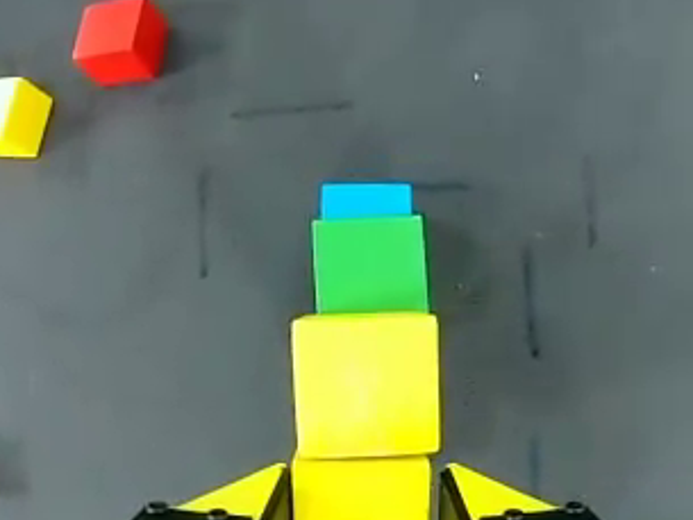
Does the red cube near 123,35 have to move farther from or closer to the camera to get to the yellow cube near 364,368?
closer
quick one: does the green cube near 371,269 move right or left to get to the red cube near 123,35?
left
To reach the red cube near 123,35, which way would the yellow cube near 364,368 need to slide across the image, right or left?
left
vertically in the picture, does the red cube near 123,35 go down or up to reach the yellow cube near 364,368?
down
